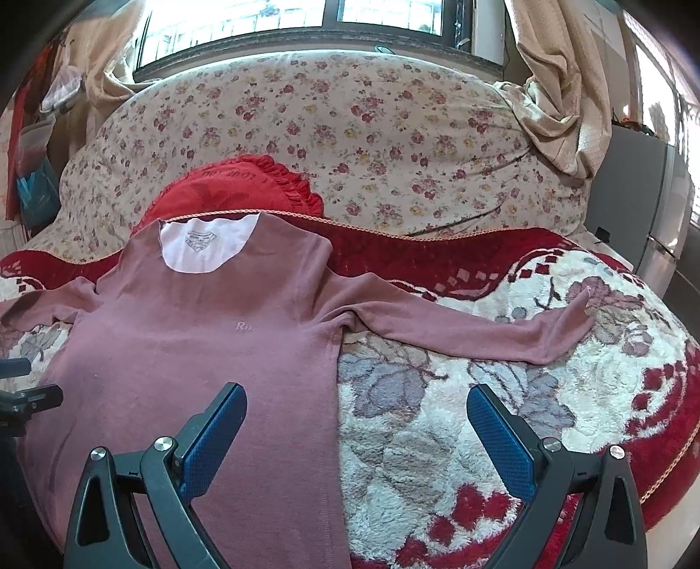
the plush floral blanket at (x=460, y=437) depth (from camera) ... 19.8 cm
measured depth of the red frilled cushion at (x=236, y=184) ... 38.6 cm
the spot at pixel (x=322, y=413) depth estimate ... 20.8 cm
